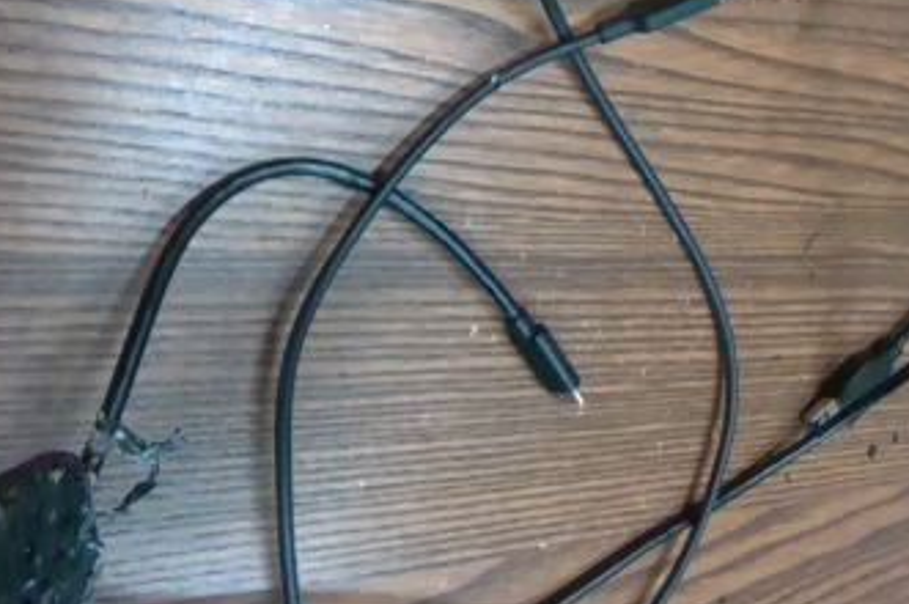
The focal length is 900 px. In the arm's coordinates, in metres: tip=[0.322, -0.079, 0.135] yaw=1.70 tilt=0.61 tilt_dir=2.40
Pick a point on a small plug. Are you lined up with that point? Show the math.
Small plug: at (531, 341)
Going straight down, the gripper lands at: (260, 283)
Error right in the picture ~ 0.074 m
Error up in the picture ~ -0.022 m
Picture right, in the arm's axes = (cos(yaw), sin(yaw)) = (cos(1.70), sin(1.70)) = (-0.129, 0.992)
Picture up, in the arm's axes = (-sin(yaw), cos(yaw)) = (-0.992, -0.129)
Move = error right * picture right + error up * picture up = 0.074 * (-0.129, 0.992) + (-0.022) * (-0.992, -0.129) = (0.012, 0.076) m
New position = tip + move = (0.322, -0.079) + (0.012, 0.076) = (0.334, -0.003) m
Length of the move = sqrt(0.012**2 + 0.076**2) = 0.077 m
Lined up (within 0.02 m)? 0.077 >= 0.02, so no
